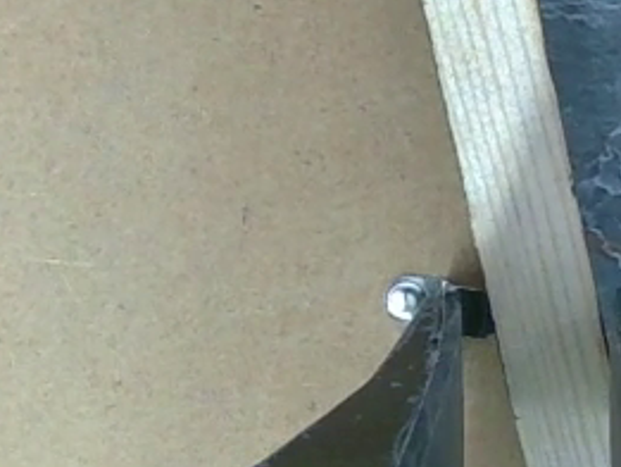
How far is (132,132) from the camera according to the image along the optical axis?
0.530ft

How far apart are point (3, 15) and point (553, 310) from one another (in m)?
0.091

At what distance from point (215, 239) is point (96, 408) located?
3.4 centimetres

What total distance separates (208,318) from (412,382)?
0.064m

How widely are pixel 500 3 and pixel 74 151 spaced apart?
0.220 feet

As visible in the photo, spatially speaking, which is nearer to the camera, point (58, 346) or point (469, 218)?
point (469, 218)

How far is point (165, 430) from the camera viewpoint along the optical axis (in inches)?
6.77

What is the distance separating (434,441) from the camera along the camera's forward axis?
0.319 feet

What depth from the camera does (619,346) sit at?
4.77 inches

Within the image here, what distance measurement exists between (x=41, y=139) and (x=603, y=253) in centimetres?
8.6

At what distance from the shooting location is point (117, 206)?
6.49 inches

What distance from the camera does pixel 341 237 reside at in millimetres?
159

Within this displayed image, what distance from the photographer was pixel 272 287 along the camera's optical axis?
0.535ft

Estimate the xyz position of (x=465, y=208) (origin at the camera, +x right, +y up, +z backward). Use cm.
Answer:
(2.3, 0.4, -15.5)

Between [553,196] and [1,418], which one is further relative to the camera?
[1,418]

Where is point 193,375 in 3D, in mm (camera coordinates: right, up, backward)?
(-17, -22, -169)

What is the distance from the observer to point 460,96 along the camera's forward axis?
148mm

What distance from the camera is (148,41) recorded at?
0.157m

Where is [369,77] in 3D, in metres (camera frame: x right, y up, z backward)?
(0.009, 0.023, -0.153)

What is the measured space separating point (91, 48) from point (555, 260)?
7.4 cm
